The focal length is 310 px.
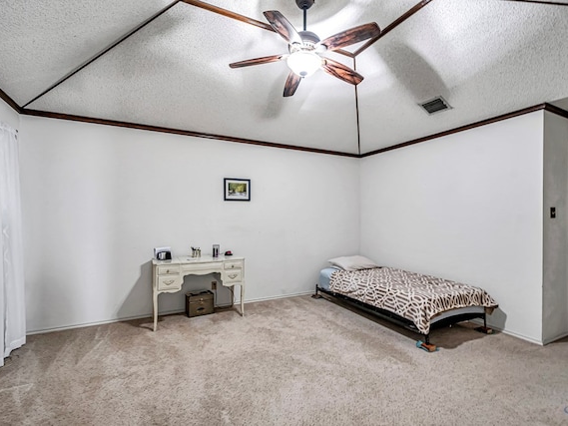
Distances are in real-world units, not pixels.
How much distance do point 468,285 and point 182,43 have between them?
398cm

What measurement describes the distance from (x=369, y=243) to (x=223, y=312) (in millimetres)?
2732

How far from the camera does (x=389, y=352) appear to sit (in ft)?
9.61

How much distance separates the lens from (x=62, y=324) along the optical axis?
345cm

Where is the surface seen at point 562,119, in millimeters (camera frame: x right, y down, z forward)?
(2973, -1003, 3307)

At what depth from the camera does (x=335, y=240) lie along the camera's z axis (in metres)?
5.30

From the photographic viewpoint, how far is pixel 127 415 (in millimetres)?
2003

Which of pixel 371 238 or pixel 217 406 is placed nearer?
pixel 217 406

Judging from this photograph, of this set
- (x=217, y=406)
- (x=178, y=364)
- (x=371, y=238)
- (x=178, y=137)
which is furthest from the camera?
(x=371, y=238)

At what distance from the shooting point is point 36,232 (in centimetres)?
337

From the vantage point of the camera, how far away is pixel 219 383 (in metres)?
2.39

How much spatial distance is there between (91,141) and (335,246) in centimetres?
385

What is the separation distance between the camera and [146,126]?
12.7ft

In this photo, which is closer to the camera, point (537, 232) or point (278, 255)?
point (537, 232)

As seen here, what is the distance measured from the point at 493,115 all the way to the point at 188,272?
391 centimetres

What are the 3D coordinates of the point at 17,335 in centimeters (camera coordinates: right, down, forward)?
(-252, 116, 290)

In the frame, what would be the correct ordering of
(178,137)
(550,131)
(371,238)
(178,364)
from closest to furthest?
(178,364) → (550,131) → (178,137) → (371,238)

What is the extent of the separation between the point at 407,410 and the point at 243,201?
3.21m

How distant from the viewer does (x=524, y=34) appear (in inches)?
94.4

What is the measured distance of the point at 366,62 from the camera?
3076 millimetres

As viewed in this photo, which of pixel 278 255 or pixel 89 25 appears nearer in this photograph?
pixel 89 25

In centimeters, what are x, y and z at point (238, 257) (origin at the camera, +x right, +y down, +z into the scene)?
(-59, 57, 393)

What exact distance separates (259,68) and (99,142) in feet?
6.98
